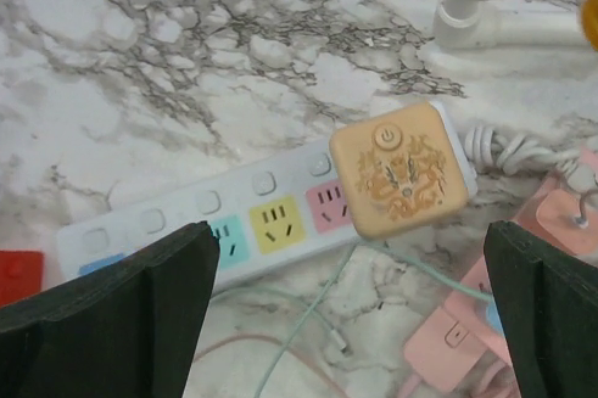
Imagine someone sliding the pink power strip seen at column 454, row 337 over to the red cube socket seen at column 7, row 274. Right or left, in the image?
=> left
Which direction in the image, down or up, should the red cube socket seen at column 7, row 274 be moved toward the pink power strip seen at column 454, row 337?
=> down
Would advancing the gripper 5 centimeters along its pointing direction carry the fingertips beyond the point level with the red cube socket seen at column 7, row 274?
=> no
